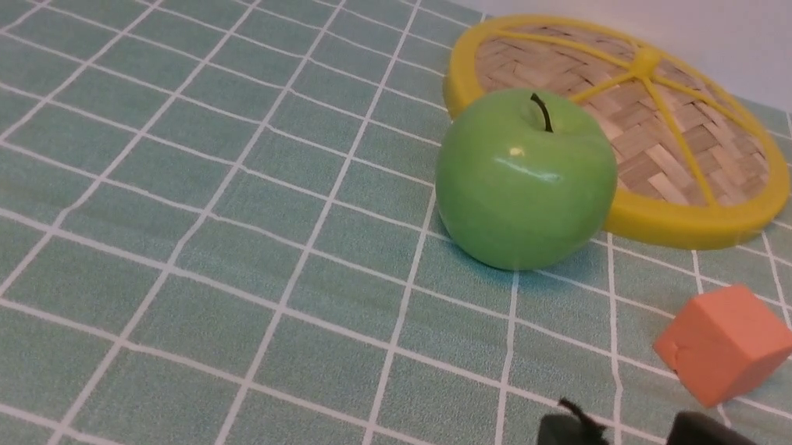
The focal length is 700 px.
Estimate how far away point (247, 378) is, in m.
0.259
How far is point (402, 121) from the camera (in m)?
0.406
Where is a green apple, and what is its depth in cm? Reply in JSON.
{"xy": [527, 158], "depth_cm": 29.3}
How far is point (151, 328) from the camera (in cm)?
26.3
